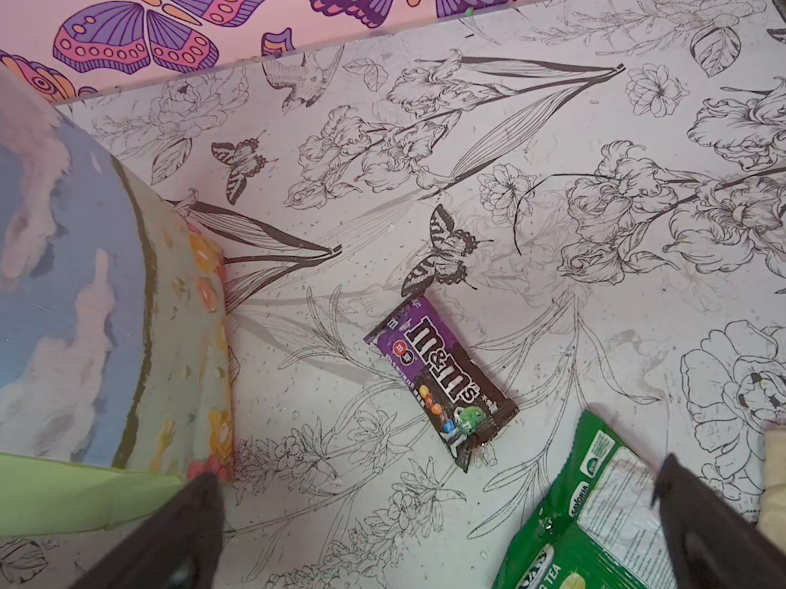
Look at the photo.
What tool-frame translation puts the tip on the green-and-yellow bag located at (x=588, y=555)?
Right by 0.088 metres, down by 0.182 metres and forward by 0.096 metres.
